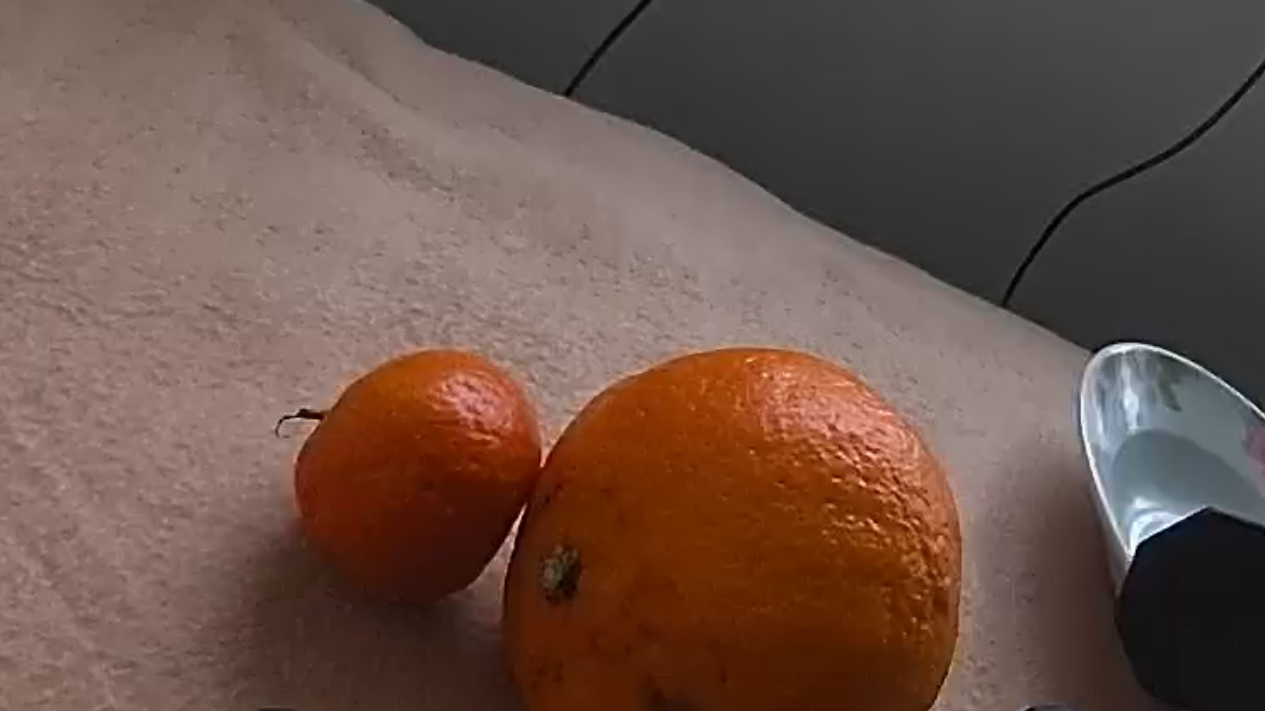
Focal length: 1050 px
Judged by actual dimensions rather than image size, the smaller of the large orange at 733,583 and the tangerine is the tangerine.
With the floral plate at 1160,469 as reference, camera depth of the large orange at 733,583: closer.
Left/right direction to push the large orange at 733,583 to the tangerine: left.
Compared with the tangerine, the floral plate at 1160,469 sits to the right in the photo.
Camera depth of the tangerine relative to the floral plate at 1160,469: closer.
